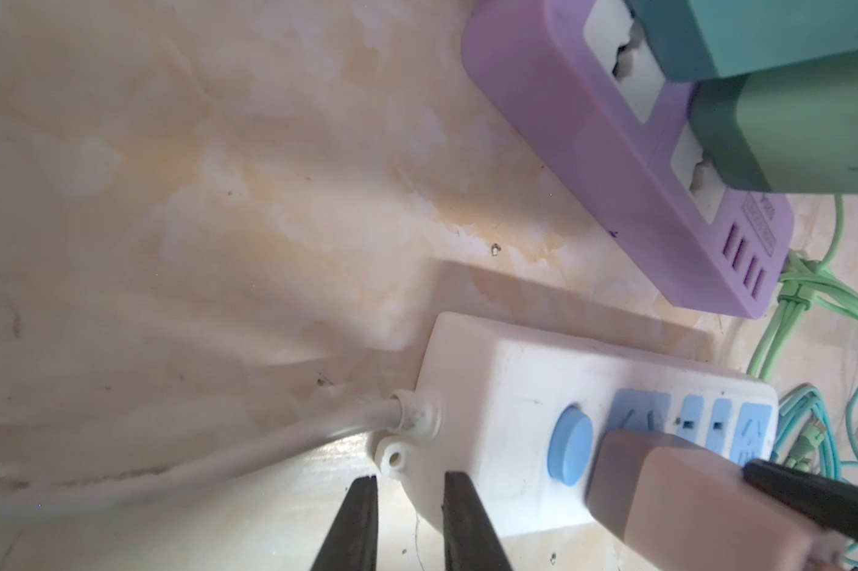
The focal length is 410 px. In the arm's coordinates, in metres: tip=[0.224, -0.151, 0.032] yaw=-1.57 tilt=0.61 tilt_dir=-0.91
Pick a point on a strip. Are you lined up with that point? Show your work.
Strip: pixel (487, 376)
Where the gripper would land if lowered straight down: (360, 449)
Offset right in the picture ≈ 0.022 m
Offset up in the picture ≈ 0.025 m
Picture right, in the arm's axes = (cos(yaw), sin(yaw)) = (cos(-1.57), sin(-1.57)) = (0.001, -1.000)
Picture up, in the arm's axes = (-sin(yaw), cos(yaw)) = (1.000, 0.001)
Move = offset right × picture right + offset up × picture up = 0.022 × (0.001, -1.000) + 0.025 × (1.000, 0.001) = (0.025, -0.022) m
Target = tip + move = (0.224, -0.151) + (0.025, -0.022) = (0.249, -0.173) m
Distance to move = √(0.025² + (-0.022)²) = 0.033 m
Lined up (within 0.02 m)? 0.033 ≥ 0.02, so no
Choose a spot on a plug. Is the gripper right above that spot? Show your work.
Plug: pixel (703, 528)
Where the gripper would land if lowered straight down: (360, 449)
Offset right in the picture ≈ 0.061 m
Offset up in the picture ≈ -0.007 m
Picture right, in the arm's axes = (cos(yaw), sin(yaw)) = (cos(-1.57), sin(-1.57)) = (0.001, -1.000)
Picture up, in the arm's axes = (-sin(yaw), cos(yaw)) = (1.000, 0.001)
Move = offset right × picture right + offset up × picture up = 0.061 × (0.001, -1.000) + (-0.007) × (1.000, 0.001) = (-0.007, -0.061) m
Target = tip + move = (0.224, -0.151) + (-0.007, -0.061) = (0.217, -0.212) m
Distance to move = √((-0.007)² + (-0.061)²) = 0.061 m
Lined up (within 0.02 m)? 0.061 ≥ 0.02, so no
